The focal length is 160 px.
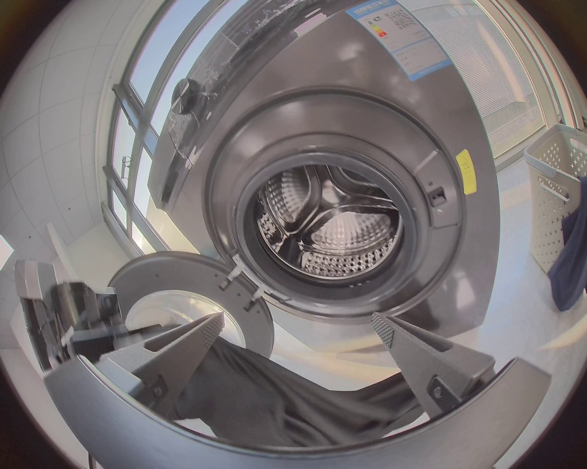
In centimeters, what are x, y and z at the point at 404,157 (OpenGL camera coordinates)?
(12.8, 8.9, -15.2)

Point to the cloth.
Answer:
[275, 403]

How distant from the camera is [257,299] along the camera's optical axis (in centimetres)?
35.3

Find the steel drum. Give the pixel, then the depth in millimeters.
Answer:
[329,225], 563 millimeters

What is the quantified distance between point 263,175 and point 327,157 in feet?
0.30

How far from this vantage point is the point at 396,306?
280mm

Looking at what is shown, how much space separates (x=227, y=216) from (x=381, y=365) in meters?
0.61

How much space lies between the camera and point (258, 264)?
338mm

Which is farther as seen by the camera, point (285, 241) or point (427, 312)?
point (285, 241)

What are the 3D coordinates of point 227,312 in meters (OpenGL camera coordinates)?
(-0.150, -0.179, -0.321)

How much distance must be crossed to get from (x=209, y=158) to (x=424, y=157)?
0.980 feet

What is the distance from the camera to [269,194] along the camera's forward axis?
57.8 cm

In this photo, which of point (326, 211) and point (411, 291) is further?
point (326, 211)

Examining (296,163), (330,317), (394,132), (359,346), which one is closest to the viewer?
(394,132)

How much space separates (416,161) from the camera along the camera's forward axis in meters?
0.15

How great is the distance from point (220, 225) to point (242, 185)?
0.12m

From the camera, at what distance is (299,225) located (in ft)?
1.97

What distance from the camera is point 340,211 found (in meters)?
0.52

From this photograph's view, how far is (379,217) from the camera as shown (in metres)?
0.49
